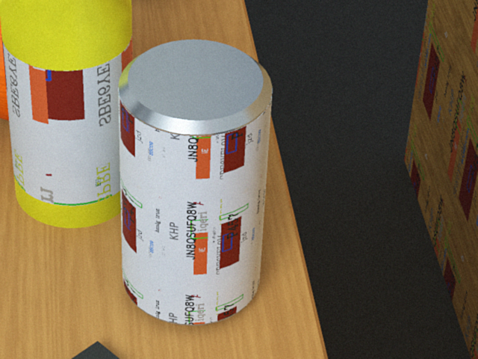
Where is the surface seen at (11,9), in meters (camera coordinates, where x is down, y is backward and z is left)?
(-0.077, -0.633, 0.103)

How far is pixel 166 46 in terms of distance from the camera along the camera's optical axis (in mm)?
612

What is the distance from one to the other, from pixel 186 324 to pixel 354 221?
1.144 metres

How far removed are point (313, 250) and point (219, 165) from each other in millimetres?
1156

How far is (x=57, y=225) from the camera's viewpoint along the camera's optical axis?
0.700m

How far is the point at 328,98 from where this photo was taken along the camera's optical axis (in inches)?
77.61

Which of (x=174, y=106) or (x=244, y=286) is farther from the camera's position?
(x=244, y=286)

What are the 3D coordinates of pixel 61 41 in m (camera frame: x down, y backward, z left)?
(-0.062, -0.626, 0.080)

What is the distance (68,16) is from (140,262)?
0.379 ft

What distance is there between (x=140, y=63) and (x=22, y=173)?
4.69 inches

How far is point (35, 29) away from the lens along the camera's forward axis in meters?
0.626

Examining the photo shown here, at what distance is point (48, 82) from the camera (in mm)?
641

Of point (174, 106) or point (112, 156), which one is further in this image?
point (112, 156)

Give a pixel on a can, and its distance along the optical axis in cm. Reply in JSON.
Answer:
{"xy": [193, 179], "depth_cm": 58.9}

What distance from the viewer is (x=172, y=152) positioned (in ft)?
1.904

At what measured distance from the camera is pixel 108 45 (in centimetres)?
63.8

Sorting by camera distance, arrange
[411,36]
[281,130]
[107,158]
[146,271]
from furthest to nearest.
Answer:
[411,36] > [281,130] > [107,158] > [146,271]

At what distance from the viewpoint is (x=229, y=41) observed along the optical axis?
828 mm
